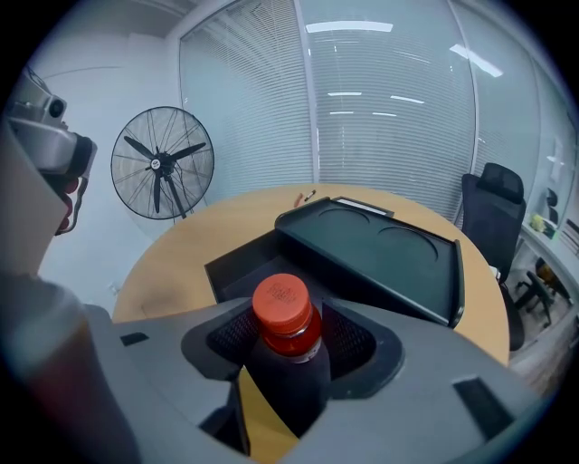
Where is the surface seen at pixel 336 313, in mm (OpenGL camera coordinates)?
(32, -57, -84)

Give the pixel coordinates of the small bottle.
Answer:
[286, 312]

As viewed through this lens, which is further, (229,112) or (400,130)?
(229,112)

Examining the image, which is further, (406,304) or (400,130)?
(400,130)

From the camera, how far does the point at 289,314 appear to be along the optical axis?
7.1 centimetres

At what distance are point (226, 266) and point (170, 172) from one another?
3.340ft

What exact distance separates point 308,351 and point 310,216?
193mm

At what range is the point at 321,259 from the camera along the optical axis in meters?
0.155

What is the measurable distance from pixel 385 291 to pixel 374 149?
33.57 inches

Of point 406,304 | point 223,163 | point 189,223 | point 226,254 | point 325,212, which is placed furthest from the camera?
point 223,163

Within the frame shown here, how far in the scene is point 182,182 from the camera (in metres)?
0.785

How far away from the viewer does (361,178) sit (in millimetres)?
758

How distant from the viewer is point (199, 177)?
0.817 metres

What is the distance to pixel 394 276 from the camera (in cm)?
11.0

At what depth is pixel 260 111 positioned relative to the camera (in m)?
0.697

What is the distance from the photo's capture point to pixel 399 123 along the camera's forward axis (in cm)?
52.0

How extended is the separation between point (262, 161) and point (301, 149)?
11.11 inches

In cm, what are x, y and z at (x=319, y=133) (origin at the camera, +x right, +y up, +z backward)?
(17.0, 57.2, -69.6)
